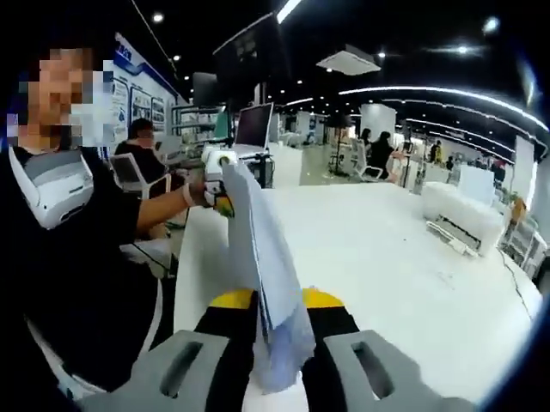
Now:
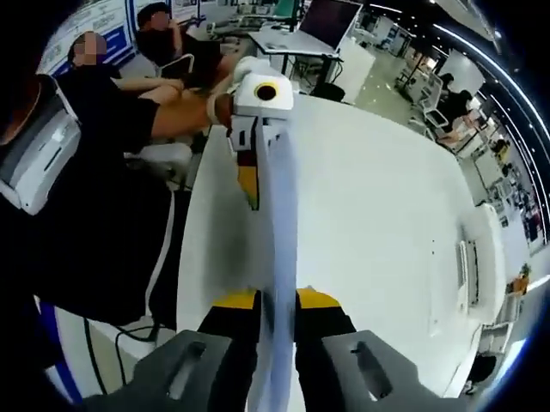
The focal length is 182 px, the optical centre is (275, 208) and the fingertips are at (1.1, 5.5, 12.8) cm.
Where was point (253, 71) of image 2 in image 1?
[214, 150]
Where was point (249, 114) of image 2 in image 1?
[215, 179]
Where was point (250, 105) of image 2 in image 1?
[215, 172]
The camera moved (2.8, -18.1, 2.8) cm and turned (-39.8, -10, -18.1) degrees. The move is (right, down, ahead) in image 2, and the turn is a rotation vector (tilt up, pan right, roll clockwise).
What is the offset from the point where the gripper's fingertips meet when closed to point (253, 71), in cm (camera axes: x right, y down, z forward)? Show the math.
Same point in image 1: (214, 150)
Lens distortion: too large to triangulate
Depth ≈ 17.3 cm
Right of the camera ≈ -2.7 cm
Down from the camera ≈ -16.6 cm
Offset = (right, down, depth) - fingertips = (-2.7, -16.6, 17.3) - (1.1, 5.5, 12.8) = (-3.8, -22.1, 4.5) cm
If I closed now, would that point be between the fingertips? no
